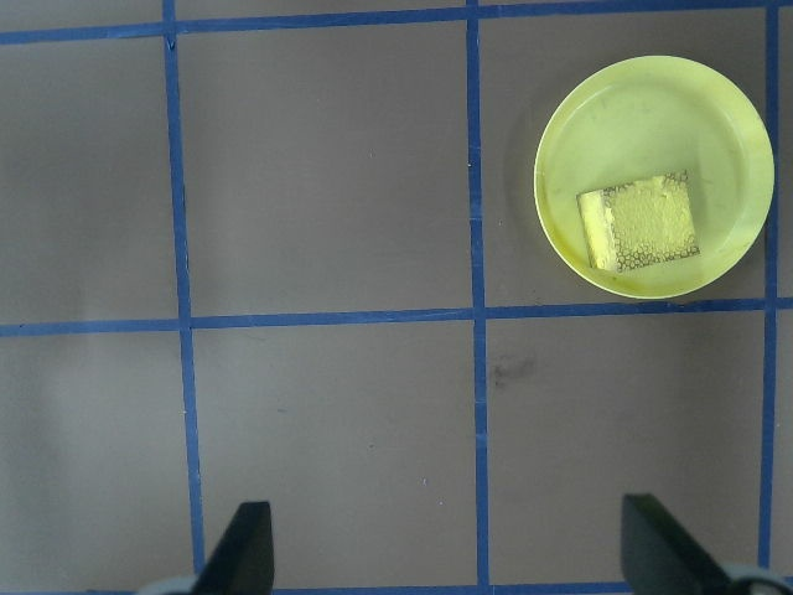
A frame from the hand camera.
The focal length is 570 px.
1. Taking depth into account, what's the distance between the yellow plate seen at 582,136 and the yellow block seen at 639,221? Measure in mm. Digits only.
94
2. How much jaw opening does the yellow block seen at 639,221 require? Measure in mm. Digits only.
78
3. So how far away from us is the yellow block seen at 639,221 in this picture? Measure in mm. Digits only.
397
